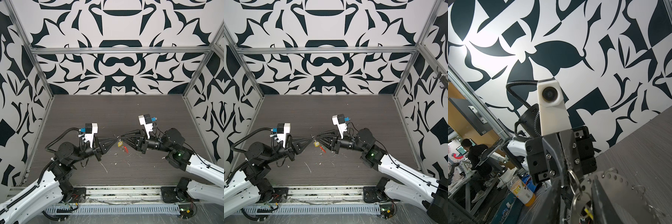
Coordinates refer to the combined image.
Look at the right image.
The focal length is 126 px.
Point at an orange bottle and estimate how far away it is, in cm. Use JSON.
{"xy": [522, 190], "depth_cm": 67.8}
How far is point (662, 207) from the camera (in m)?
0.348
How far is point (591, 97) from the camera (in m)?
0.684
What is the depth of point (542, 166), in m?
0.185
